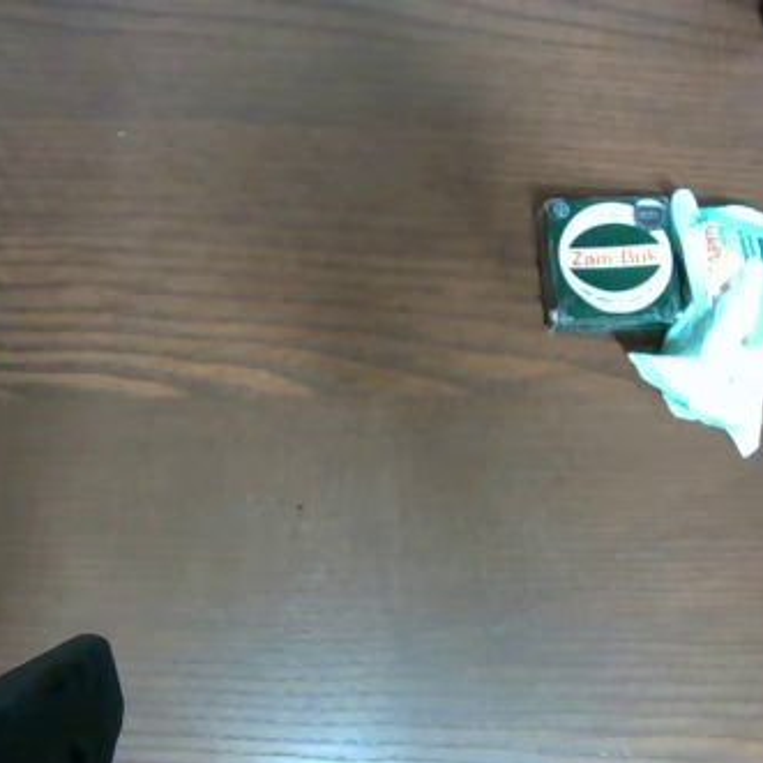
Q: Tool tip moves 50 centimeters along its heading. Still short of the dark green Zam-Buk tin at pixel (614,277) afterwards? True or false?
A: false
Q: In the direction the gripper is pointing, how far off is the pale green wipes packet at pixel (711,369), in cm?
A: Roughly 25.0 centimeters.
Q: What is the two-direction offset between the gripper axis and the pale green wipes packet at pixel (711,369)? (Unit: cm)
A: You'd move 11.0 centimeters right and 6.1 centimeters down.
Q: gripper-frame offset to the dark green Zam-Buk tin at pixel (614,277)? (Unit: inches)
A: Move the gripper 2.7 inches right, 1.0 inches down and 11.1 inches forward.
